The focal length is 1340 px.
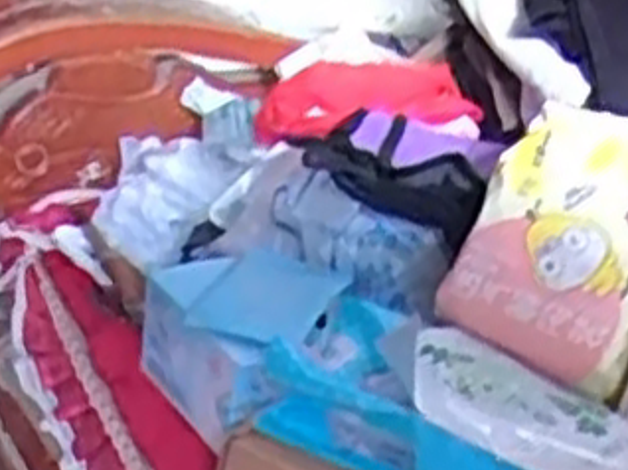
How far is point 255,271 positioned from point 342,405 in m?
0.196

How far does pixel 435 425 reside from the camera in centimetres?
69.5

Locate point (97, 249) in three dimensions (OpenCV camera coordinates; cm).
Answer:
(-17.2, 1.2, 107.2)

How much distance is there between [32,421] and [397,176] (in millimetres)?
312

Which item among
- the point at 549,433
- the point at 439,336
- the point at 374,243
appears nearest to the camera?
the point at 549,433

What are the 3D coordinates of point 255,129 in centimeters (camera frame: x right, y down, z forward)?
(-4.7, -8.5, 109.8)

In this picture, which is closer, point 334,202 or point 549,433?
point 549,433

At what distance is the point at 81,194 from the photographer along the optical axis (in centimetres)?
113.2

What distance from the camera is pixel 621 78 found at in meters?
0.928

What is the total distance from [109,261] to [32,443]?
0.481ft

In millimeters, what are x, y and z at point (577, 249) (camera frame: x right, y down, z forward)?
(160, 9, 811)

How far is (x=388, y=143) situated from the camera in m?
0.957

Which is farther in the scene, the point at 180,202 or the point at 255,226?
the point at 180,202

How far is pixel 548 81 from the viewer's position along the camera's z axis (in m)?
0.984

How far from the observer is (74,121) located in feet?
3.659

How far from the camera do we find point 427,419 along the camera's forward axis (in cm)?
70.0

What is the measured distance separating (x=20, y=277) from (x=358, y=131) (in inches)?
11.24

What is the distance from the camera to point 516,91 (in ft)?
3.491

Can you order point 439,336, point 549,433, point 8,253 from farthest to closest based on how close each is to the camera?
point 8,253 > point 439,336 > point 549,433

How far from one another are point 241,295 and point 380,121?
20.2 cm

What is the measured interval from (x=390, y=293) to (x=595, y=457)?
216 millimetres

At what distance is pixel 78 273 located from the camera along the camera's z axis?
1.060 meters

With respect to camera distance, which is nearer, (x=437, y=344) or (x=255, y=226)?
(x=437, y=344)
